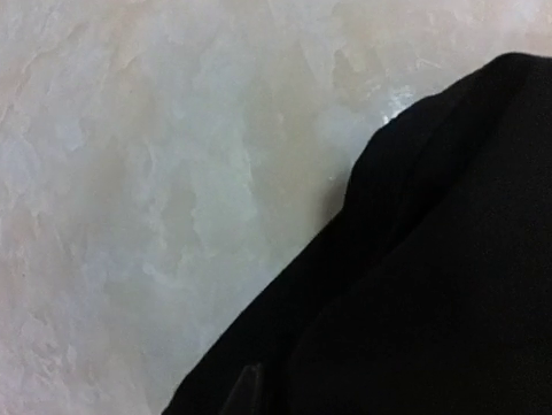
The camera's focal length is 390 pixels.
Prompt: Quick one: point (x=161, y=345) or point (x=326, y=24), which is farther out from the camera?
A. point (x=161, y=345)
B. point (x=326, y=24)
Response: A

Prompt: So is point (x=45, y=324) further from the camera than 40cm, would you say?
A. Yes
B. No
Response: B

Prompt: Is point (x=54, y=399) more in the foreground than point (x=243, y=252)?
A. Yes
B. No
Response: B

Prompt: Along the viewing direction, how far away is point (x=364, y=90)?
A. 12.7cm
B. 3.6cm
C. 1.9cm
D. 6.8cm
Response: A

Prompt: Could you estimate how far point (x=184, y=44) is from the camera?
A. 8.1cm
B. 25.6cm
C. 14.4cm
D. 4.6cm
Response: C

